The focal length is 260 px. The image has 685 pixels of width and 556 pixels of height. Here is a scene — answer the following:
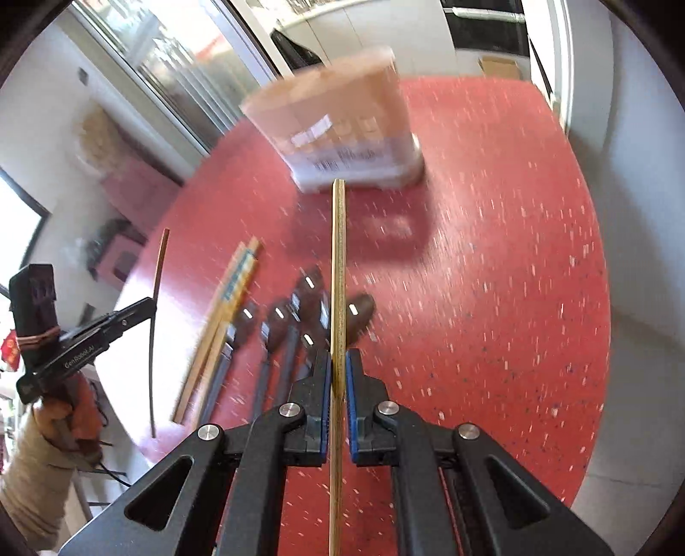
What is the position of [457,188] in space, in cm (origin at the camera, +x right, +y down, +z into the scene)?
(12.0, -10.3, 22.7)

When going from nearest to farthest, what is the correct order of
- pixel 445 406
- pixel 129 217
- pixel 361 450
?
pixel 361 450
pixel 445 406
pixel 129 217

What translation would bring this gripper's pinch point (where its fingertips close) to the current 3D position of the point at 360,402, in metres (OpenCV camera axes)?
(0.007, -0.001, -0.050)

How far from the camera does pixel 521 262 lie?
172 millimetres

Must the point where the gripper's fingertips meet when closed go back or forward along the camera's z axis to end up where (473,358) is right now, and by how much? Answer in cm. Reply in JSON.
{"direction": "forward", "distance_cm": 3.2}

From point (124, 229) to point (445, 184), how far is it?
5.372ft

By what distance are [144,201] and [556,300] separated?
5.626 ft

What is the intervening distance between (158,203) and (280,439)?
5.461ft

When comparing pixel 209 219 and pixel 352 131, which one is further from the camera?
pixel 209 219

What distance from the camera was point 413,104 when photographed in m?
0.33

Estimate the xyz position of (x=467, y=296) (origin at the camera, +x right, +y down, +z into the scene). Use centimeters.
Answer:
(10.0, 0.3, 18.2)

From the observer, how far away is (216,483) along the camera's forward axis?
0.05 meters

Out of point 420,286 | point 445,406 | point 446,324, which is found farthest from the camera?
point 420,286

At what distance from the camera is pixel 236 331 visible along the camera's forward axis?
257 millimetres

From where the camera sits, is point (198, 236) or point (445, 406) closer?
point (445, 406)

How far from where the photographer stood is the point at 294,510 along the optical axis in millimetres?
156

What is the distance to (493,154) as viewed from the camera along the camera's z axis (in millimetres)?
226

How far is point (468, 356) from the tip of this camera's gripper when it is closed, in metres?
0.10

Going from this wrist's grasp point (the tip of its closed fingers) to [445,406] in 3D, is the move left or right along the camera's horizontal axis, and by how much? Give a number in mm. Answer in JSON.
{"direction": "right", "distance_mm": 73}

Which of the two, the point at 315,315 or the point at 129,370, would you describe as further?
the point at 129,370

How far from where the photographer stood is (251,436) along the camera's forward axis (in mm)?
62

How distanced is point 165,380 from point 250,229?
0.756 ft

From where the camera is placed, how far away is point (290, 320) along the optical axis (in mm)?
235

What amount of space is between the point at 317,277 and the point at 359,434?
185 mm

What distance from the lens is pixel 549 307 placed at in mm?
149

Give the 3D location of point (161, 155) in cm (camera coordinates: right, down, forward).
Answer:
(-96.9, -76.3, 107.8)

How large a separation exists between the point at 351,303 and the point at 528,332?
5.68 inches
